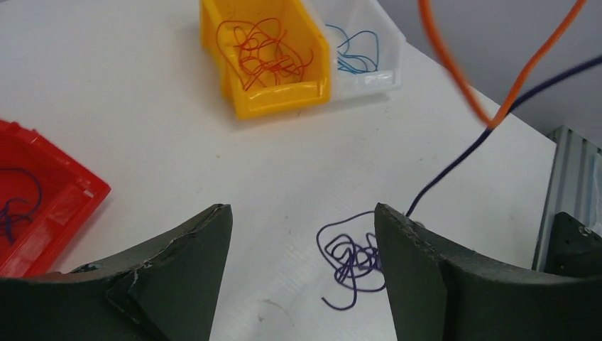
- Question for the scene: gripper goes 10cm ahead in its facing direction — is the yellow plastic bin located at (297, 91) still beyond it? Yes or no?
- Yes.
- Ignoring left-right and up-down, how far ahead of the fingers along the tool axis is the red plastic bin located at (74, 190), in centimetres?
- 6.2cm.
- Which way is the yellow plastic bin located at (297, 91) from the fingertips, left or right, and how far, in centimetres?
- 0.9cm left.
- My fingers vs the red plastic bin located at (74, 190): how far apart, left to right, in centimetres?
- 18.2cm left.
